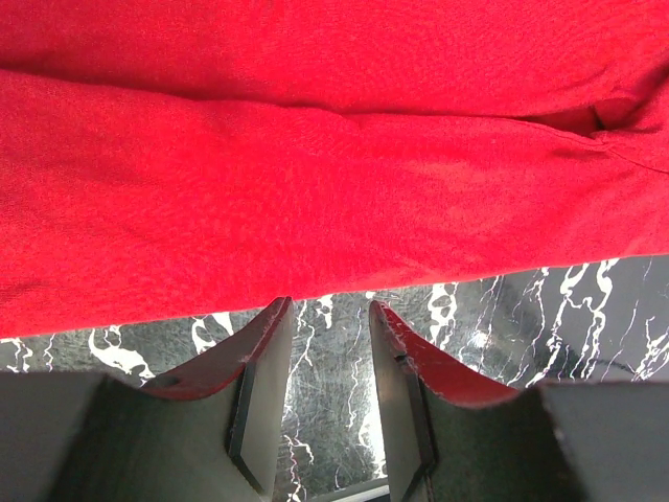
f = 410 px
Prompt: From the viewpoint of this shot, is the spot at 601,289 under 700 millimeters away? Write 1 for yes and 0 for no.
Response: 1

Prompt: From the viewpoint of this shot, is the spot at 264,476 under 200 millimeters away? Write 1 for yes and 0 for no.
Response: 1

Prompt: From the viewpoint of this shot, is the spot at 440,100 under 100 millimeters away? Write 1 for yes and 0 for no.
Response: 0

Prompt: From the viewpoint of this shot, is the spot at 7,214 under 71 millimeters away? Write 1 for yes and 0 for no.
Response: 0

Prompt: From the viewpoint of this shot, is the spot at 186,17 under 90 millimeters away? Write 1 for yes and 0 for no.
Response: 0

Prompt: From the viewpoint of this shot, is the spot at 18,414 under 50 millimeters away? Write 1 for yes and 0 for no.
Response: 1

